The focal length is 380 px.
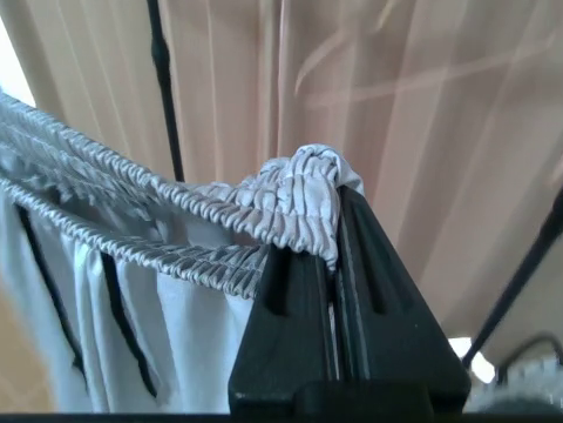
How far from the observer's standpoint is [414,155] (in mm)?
828

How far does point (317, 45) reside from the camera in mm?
787

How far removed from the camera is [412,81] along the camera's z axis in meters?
0.743

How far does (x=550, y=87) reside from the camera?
0.639 metres

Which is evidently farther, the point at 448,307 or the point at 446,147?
the point at 448,307

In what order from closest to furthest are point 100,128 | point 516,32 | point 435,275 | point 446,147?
1. point 516,32
2. point 446,147
3. point 435,275
4. point 100,128

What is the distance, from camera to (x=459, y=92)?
711mm

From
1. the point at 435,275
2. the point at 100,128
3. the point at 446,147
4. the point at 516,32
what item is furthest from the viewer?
the point at 100,128

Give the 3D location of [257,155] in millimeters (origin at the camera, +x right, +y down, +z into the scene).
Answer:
(-64, -152, 1056)

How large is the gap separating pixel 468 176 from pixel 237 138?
57.7 cm

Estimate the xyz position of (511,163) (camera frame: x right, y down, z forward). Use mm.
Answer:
(456, -94, 741)

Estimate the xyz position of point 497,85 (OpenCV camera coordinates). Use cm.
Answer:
(38.7, -22.6, 67.2)

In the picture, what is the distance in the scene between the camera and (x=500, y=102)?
2.255 feet

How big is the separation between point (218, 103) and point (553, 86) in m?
0.713

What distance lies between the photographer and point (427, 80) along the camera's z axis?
0.728 metres

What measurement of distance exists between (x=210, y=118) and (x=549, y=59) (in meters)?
0.752

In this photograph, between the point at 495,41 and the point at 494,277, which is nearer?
the point at 495,41

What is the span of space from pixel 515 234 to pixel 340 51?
21.37 inches

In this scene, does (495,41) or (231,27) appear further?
(231,27)

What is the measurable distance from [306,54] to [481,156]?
415 millimetres

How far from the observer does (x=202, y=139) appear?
3.633 ft

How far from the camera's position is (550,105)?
25.72 inches

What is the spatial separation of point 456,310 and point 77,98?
132.8 centimetres
